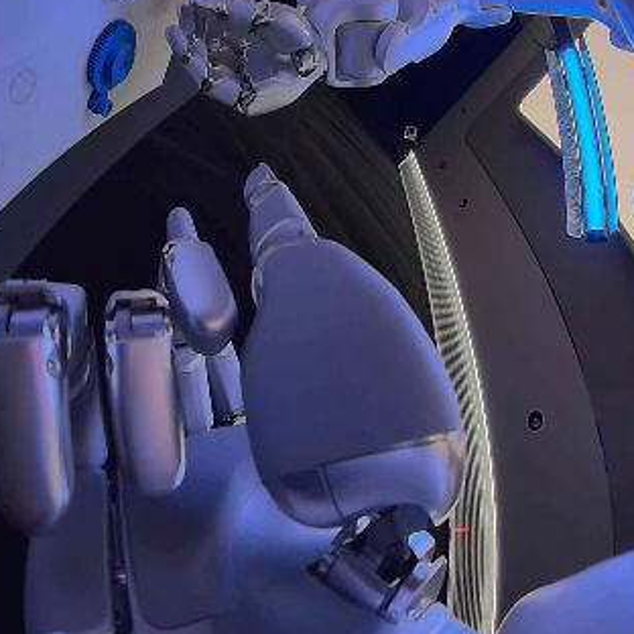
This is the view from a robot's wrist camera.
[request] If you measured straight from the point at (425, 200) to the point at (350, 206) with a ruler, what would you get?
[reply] It's about 1.38 m.
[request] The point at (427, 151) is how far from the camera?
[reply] Looks like 2.69 m.
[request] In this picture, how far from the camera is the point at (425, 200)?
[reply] Approximately 2.50 m.
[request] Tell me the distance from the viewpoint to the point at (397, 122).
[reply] About 2.66 m from the camera.
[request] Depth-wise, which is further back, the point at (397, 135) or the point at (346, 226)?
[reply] The point at (397, 135) is more distant.
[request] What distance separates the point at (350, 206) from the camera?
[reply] 1.51 m from the camera.
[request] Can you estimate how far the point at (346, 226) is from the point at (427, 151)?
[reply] It comes to 1.99 m.
